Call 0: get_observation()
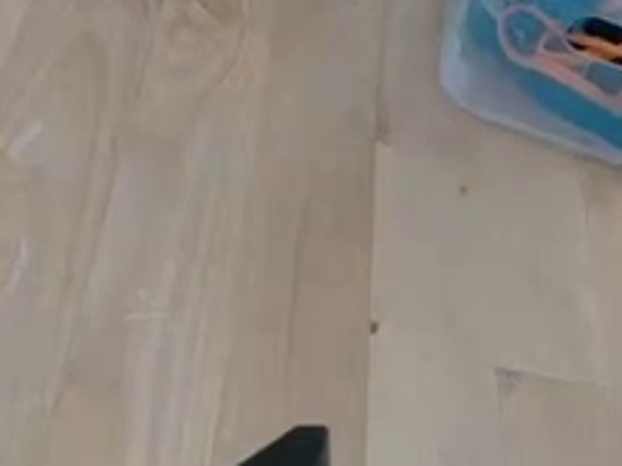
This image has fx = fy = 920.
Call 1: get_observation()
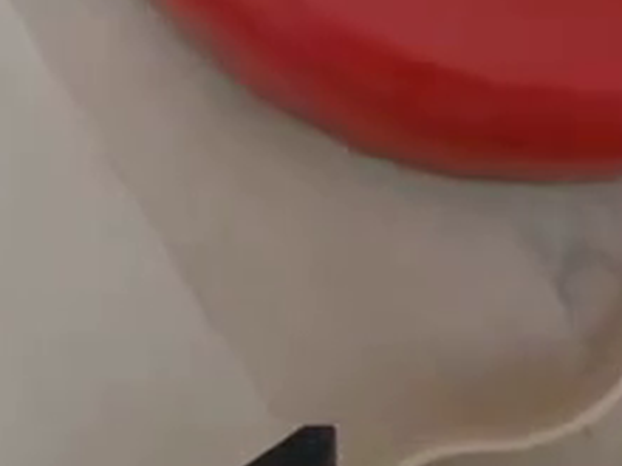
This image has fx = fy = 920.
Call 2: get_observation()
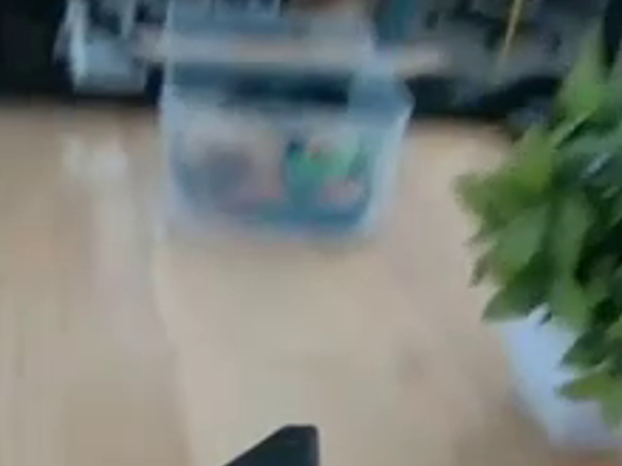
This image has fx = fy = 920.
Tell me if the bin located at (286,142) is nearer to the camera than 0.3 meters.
No.
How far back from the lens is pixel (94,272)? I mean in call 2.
The depth is 0.477 meters.
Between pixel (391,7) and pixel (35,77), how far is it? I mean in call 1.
Looks like 0.057 meters.
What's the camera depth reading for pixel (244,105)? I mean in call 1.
Pixel (244,105) sits about 0.142 meters away.
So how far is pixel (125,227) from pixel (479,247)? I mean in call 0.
Close to 0.130 meters.
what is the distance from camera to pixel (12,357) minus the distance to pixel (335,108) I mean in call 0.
Something like -0.106 meters.
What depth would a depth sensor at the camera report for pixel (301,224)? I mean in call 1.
Approximately 0.141 meters.
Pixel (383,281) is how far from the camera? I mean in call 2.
Depth: 0.506 meters.
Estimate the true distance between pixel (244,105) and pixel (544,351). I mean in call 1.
Roughly 0.059 meters in a straight line.
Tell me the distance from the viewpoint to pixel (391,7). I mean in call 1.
0.116 meters from the camera.
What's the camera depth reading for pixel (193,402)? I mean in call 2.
0.393 meters or so.
